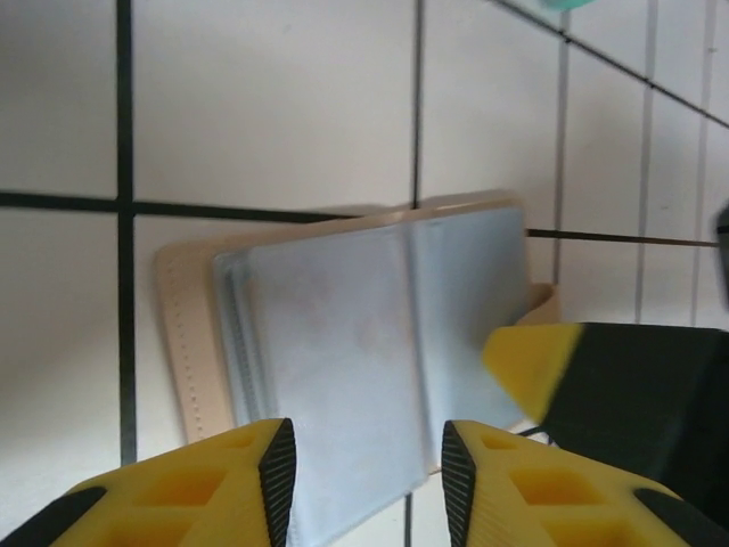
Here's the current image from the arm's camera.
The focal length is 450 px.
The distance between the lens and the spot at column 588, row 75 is 24 centimetres.
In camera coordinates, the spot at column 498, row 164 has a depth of 20 centimetres.
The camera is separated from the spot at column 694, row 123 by 33 centimetres.
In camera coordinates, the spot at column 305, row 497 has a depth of 15 centimetres.
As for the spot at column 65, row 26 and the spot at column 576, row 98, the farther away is the spot at column 576, row 98.
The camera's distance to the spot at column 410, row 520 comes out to 18 centimetres.
